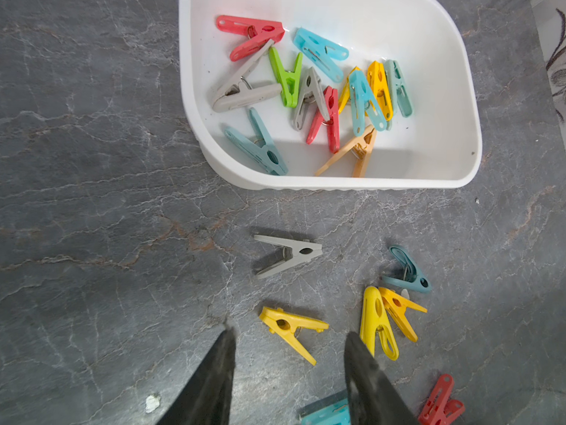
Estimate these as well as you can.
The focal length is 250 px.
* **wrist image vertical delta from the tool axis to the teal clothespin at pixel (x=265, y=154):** up 3.4 centimeters
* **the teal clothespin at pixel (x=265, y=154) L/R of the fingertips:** left
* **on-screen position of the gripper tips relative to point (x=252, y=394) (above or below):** above
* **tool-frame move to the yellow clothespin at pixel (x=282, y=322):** left 0.3 centimeters, down 7.2 centimeters, forward 6.5 centimeters
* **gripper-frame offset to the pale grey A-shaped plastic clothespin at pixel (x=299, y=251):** right 1.0 centimeters, down 3.2 centimeters, forward 9.4 centimeters
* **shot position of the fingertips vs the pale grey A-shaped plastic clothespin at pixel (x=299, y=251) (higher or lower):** lower
